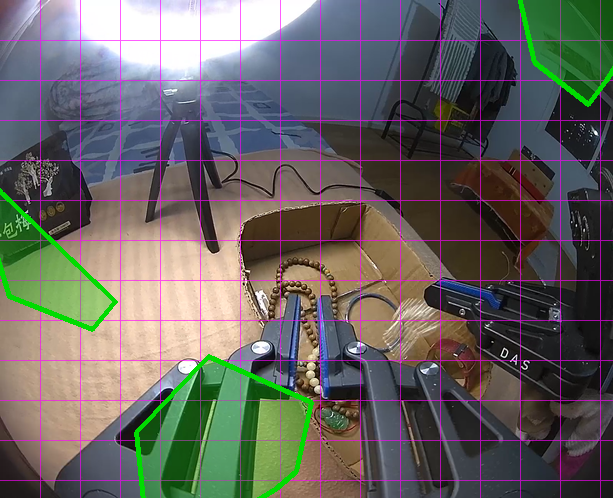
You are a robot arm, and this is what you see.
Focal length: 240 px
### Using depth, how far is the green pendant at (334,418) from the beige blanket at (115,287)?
0.265 m

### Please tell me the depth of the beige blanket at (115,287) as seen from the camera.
0.201 m

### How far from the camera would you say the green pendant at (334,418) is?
0.158 m

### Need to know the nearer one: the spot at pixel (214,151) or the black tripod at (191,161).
the black tripod at (191,161)

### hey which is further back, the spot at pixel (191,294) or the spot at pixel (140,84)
the spot at pixel (140,84)

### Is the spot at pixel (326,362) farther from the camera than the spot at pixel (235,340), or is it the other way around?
the spot at pixel (235,340)

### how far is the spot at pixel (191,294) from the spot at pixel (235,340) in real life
0.071 m

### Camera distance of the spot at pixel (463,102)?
1.534 m

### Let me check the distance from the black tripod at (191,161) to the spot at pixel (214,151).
0.253 m

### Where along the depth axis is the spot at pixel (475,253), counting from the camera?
0.933 m

